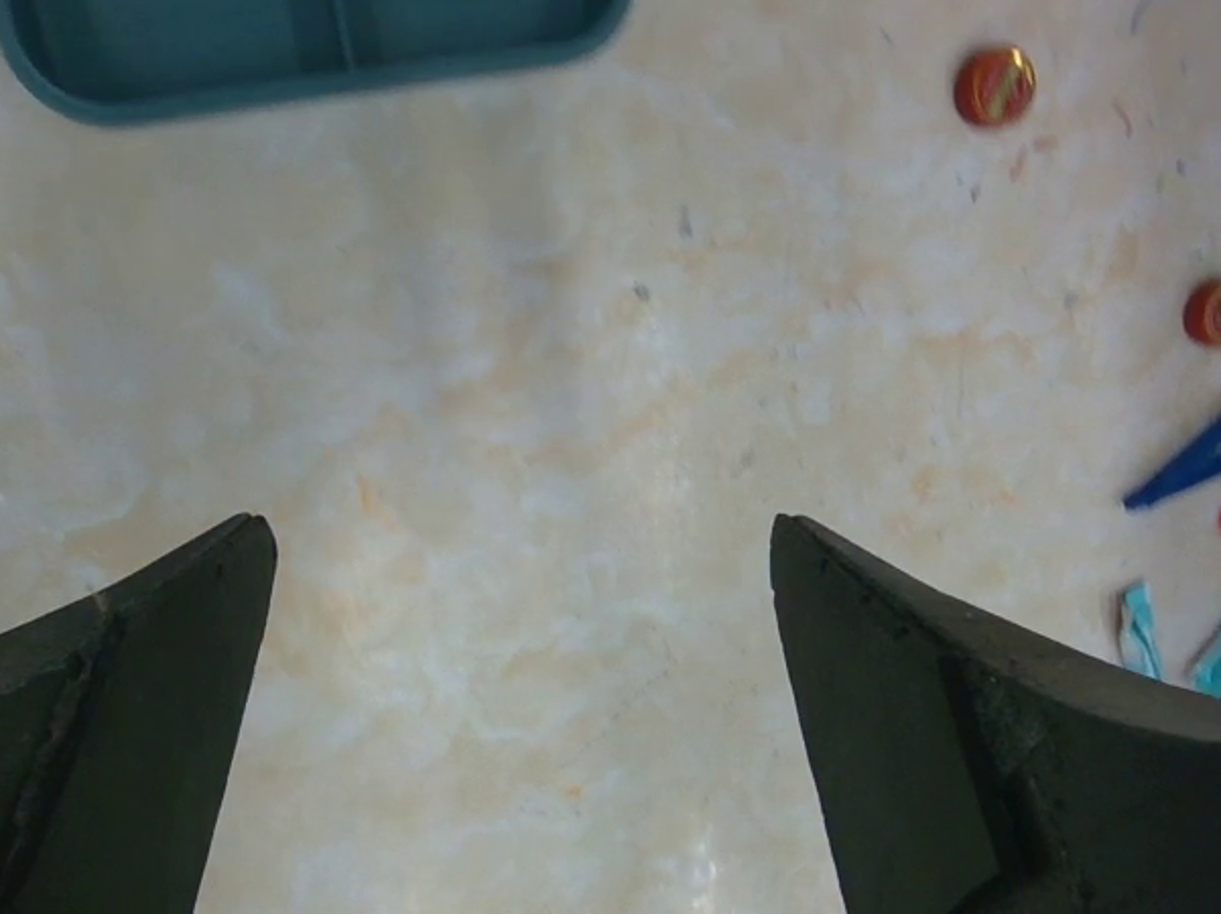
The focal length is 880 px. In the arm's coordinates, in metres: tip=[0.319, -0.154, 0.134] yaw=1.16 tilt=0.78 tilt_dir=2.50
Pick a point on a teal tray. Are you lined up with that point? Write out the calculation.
Teal tray: at (153, 29)
Going straight down, the gripper lands at: (431, 446)
Offset right in the picture: about -0.073 m
Offset up in the picture: about 0.113 m
Picture right, in the arm's axes = (cos(yaw), sin(yaw)) = (cos(1.16), sin(1.16)) = (0.399, 0.917)
Picture up, in the arm's axes = (-sin(yaw), cos(yaw)) = (-0.917, 0.399)
Move = offset right * picture right + offset up * picture up = -0.073 * (0.399, 0.917) + 0.113 * (-0.917, 0.399) = (-0.133, -0.022) m
Target = tip + move = (0.319, -0.154) + (-0.133, -0.022) = (0.186, -0.176) m
Distance to move = sqrt((-0.133)^2 + (-0.022)^2) = 0.135 m
Lined up (within 0.02 m)? 0.135 >= 0.02, so no
